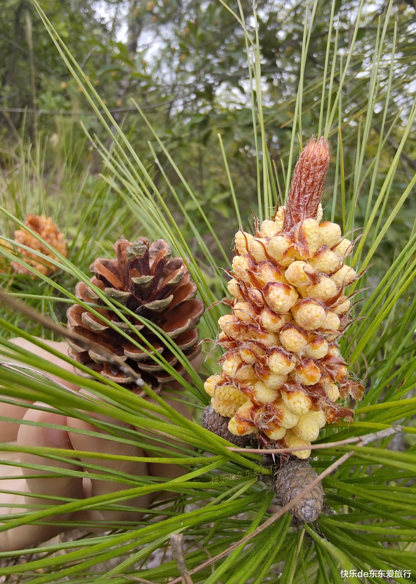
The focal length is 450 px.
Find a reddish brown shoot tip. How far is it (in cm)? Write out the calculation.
Location: (307, 182)
Edge pixels: (290, 228), (321, 136)
Size in pixels = √((321 - 290)² + (228 - 136)²) = 97 px
Real size ≈ 2.8 cm
Depth = focal length × real size / size in pixels = 450 × 2.8 / 97 = 13.0 cm
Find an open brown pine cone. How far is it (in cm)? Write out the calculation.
Location: (146, 299)
Edge pixels: (120, 383), (157, 239)
Size in pixels = √((157 - 120)² + (383 - 239)²) = 149 px
Real size ≈ 5.8 cm
Depth = focal length × real size / size in pixels = 450 × 5.8 / 149 = 17.5 cm
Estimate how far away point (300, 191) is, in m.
0.128
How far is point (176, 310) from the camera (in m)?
0.184
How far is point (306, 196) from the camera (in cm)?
12.8
